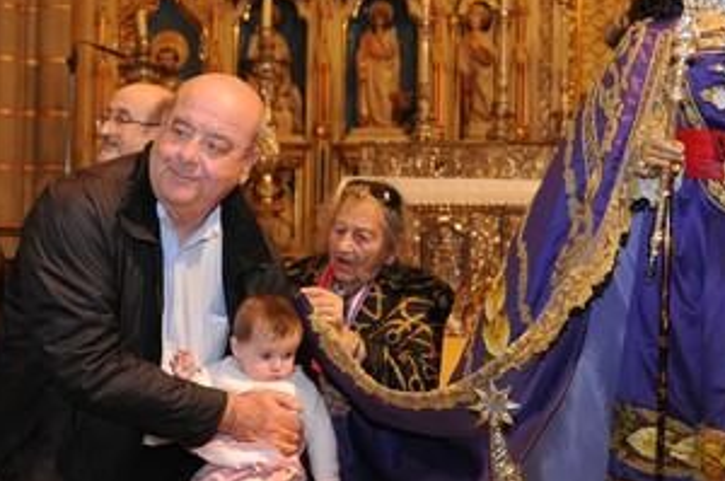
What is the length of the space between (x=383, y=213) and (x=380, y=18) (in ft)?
25.9

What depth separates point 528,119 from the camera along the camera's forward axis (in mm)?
11411

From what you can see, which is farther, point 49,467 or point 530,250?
point 530,250

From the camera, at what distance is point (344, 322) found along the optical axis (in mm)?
3946

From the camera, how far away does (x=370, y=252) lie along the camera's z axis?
13.6 ft

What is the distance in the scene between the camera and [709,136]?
3.28m

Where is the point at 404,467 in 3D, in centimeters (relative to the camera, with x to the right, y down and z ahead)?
(12, 62, 351)

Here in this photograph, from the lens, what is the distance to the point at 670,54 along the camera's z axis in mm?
3317

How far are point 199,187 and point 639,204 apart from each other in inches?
47.8

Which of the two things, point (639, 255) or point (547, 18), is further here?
point (547, 18)

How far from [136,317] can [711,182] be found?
1.50 meters

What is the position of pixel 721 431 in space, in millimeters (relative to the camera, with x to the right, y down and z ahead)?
(891, 473, 3140)

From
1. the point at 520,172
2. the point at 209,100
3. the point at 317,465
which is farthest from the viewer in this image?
the point at 520,172

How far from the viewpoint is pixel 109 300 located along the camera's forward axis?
287cm

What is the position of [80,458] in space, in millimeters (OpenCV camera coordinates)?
(-630, 487, 2892)

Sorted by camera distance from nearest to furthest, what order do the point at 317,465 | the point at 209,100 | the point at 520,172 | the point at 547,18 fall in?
the point at 209,100
the point at 317,465
the point at 520,172
the point at 547,18

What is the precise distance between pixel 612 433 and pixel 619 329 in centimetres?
28

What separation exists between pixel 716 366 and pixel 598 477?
456 mm

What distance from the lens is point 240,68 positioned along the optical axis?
476 inches

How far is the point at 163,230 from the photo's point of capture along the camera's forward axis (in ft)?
9.95

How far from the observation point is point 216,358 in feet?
10.4

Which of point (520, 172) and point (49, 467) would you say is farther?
point (520, 172)

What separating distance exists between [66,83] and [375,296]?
29.0ft
